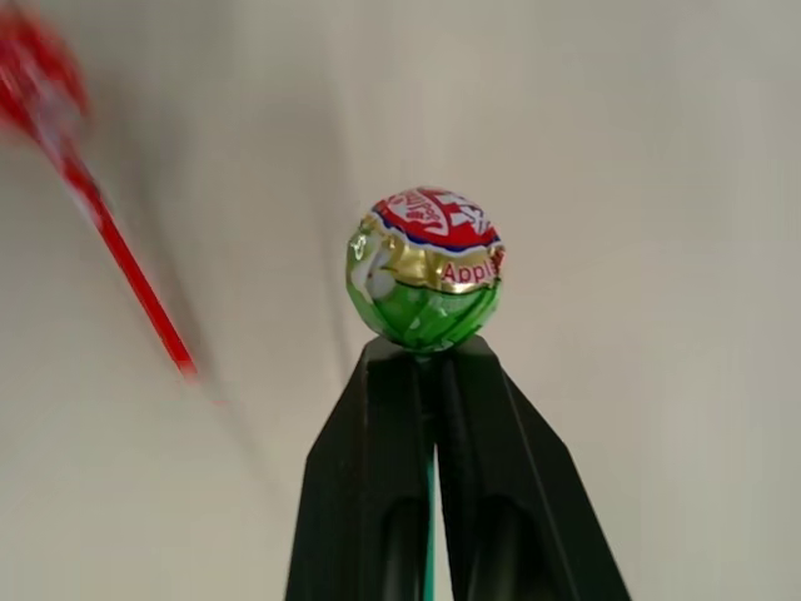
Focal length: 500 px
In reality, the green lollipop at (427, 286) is 26 mm wide.
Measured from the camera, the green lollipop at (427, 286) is 74 mm away.
